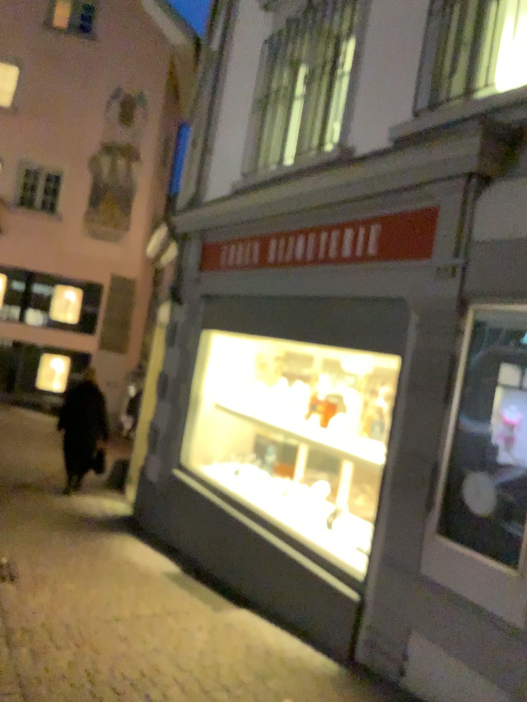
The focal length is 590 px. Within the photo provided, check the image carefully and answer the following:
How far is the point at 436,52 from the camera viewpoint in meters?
3.40

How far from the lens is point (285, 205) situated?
13.5 feet

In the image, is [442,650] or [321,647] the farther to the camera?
[321,647]

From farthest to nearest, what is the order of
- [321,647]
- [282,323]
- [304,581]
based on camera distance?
[282,323], [304,581], [321,647]

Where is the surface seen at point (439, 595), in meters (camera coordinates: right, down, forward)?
(0.82, 1.17, 2.76)

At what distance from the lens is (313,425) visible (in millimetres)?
4895

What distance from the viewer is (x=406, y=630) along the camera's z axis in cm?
289

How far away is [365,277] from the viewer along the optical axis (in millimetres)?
3580

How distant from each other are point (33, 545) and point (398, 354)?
10.2ft

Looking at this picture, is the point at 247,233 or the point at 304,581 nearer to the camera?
the point at 304,581

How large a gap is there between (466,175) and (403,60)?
1.16m

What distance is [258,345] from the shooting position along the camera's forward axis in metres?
4.63

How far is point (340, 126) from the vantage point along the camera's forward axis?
13.0ft

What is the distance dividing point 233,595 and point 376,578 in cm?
144

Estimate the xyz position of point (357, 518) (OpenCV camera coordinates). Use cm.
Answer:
(66, 123, 416)

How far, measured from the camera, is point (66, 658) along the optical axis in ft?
9.23

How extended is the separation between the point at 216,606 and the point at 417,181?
289 cm

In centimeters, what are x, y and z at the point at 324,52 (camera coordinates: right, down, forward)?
(45, -215, 438)

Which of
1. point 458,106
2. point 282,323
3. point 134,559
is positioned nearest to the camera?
point 458,106

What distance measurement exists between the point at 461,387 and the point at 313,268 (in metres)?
1.51

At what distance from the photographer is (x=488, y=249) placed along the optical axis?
2.79m

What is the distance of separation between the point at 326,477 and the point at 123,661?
7.04ft

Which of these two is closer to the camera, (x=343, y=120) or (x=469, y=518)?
(x=469, y=518)
